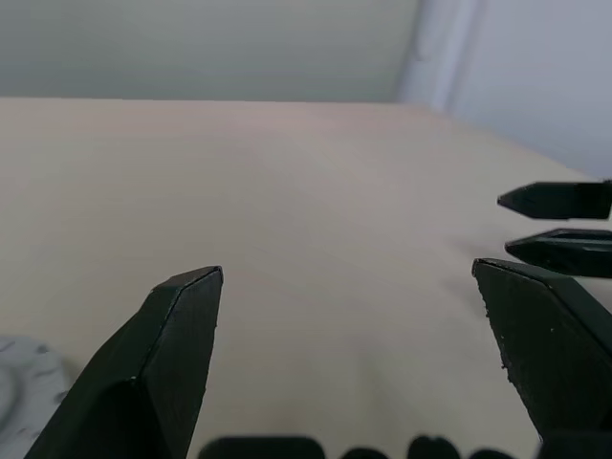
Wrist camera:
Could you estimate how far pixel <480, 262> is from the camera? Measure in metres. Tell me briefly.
0.103 m, roughly.

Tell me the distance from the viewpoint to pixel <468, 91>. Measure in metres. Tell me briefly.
Roughly 0.995 m.

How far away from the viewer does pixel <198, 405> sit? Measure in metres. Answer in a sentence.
The depth is 0.079 m.

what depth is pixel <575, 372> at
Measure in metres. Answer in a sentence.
I'd estimate 0.065 m.

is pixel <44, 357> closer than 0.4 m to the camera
Yes.

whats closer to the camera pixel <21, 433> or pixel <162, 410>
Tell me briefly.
pixel <162, 410>

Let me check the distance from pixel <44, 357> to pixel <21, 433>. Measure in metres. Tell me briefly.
Estimated: 0.040 m.

